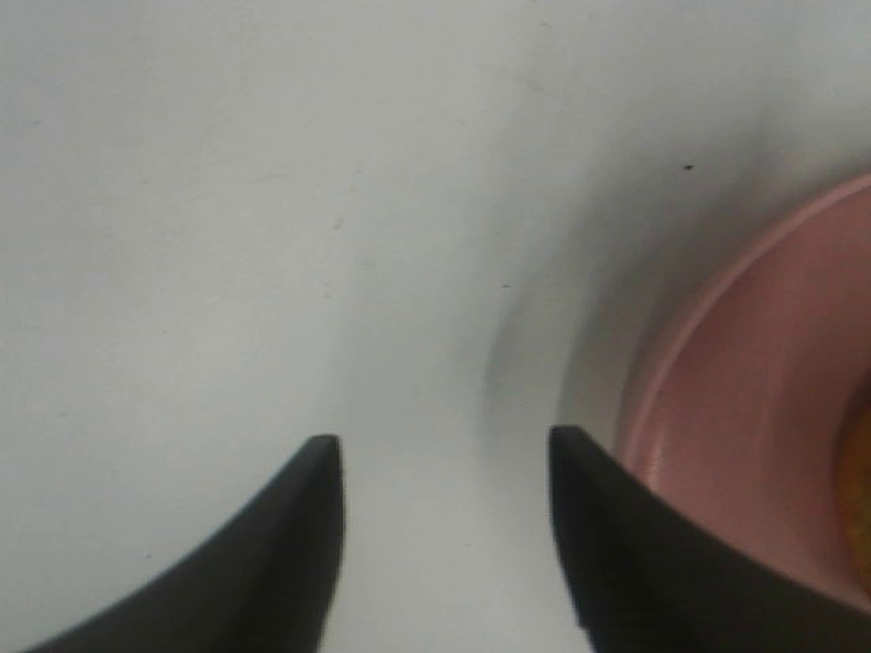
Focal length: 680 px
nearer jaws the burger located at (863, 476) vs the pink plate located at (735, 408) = the pink plate
